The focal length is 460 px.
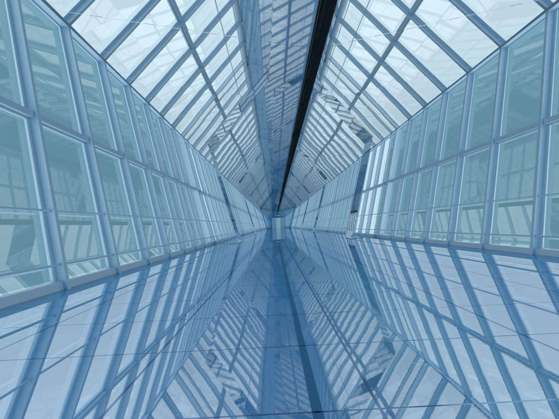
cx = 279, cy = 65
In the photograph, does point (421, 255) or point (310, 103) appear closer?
point (421, 255)

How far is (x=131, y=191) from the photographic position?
32.5 feet

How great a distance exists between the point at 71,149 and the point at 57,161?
1.16m

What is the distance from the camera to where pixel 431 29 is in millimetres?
8637

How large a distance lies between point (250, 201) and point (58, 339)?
2193 inches

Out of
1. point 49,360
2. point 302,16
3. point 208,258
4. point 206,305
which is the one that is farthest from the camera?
point 208,258

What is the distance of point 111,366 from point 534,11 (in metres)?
9.33

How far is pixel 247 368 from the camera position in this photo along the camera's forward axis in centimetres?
219

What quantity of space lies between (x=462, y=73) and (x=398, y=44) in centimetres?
485

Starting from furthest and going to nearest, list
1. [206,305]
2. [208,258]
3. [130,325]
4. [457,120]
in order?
[457,120] → [208,258] → [206,305] → [130,325]

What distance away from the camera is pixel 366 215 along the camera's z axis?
64.9 ft

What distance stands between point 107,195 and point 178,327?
954 inches

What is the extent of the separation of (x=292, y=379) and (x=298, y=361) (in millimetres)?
278

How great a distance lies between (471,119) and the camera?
1312 inches

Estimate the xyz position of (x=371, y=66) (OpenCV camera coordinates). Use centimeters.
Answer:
(199, 2, 1000)

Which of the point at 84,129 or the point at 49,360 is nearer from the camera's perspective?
the point at 49,360

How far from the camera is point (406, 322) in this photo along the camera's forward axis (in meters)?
3.02

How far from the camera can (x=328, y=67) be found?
9369mm

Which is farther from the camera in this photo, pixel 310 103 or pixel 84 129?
pixel 310 103

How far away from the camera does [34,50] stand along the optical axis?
36.5m

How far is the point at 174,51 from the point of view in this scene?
947 centimetres

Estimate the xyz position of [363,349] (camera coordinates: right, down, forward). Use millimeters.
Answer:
(443, 1492, 2427)

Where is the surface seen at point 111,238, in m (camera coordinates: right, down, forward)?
(-2.81, 2.89, 7.71)
